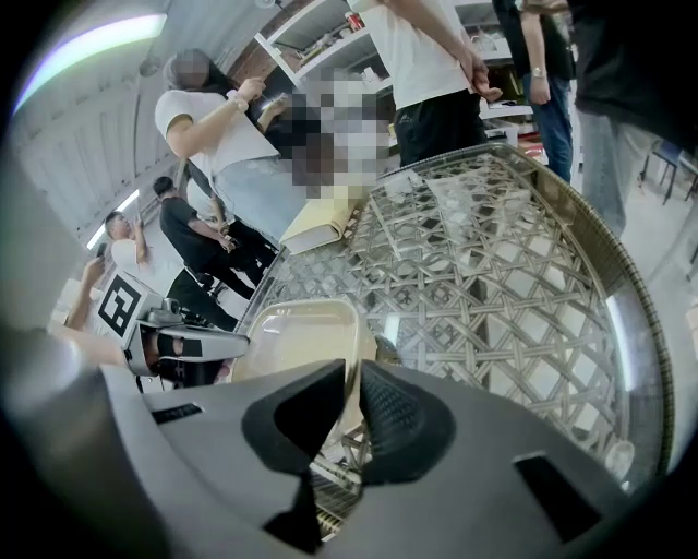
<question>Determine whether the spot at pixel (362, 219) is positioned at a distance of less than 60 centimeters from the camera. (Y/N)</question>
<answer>Y</answer>
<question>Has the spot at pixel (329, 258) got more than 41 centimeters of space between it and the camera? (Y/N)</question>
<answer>N</answer>
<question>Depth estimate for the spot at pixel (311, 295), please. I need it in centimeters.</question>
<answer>Roughly 26.5 centimeters from the viewpoint.</answer>
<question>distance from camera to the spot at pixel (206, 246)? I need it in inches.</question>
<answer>About 41.8 inches.</answer>
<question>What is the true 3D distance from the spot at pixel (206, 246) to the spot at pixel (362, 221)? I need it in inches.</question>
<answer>My estimate is 56.1 inches.</answer>
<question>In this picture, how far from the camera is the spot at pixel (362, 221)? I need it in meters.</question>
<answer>I'd estimate 0.323 meters.</answer>
